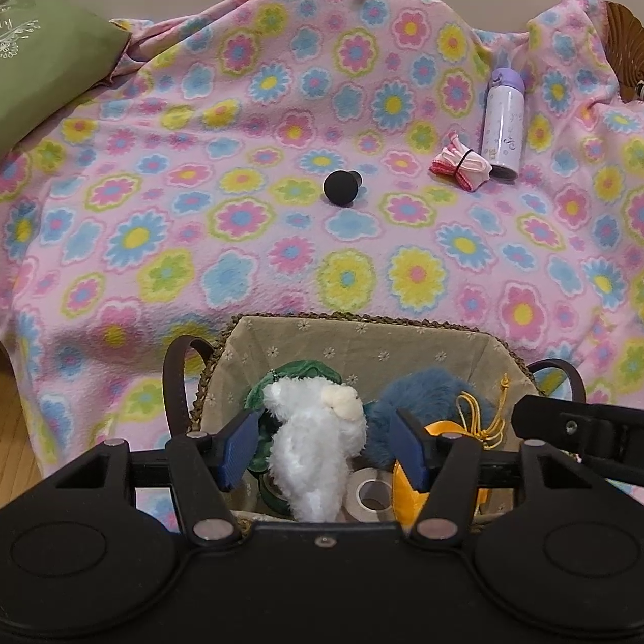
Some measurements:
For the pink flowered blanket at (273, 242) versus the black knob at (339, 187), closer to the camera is the pink flowered blanket.
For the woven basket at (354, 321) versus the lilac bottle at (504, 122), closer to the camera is the woven basket.
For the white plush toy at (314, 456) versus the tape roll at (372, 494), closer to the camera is the white plush toy.
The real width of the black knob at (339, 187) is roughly 40 millimeters.
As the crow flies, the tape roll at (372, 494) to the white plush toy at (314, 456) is 59 millimeters.
